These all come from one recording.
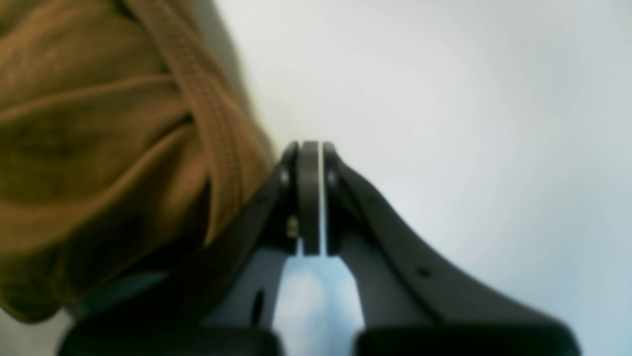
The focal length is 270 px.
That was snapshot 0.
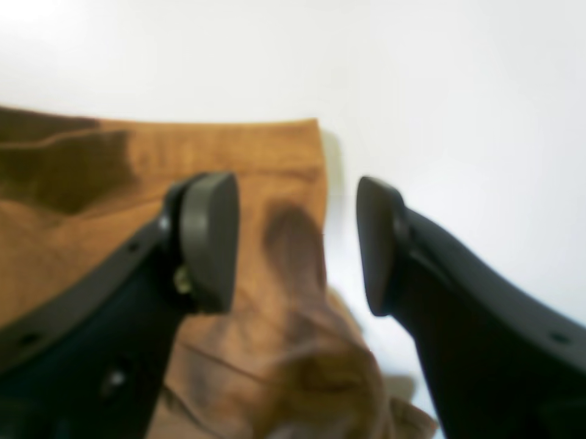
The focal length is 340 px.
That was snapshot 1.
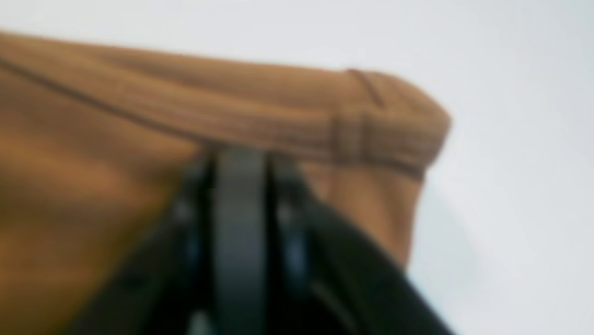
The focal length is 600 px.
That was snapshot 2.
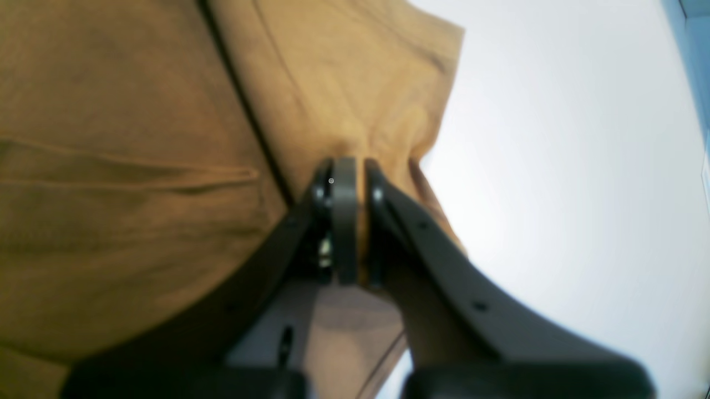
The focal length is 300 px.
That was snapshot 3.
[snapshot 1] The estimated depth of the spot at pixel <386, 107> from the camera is 0.14 m.
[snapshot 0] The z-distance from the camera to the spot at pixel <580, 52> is 0.17 m.
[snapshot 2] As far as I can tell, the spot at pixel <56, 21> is 0.13 m from the camera.
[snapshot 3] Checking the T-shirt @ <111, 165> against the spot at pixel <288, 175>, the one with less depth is the T-shirt @ <111, 165>.
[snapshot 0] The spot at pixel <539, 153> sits 0.18 m from the camera.
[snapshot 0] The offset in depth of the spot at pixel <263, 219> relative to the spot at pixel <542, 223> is -0.11 m.
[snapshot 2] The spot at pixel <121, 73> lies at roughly 0.12 m from the camera.
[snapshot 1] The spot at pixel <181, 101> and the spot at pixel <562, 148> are 0.16 m apart.
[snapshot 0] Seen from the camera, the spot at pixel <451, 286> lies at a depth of 0.05 m.
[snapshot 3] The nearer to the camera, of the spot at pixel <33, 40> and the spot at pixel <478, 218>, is the spot at pixel <33, 40>.
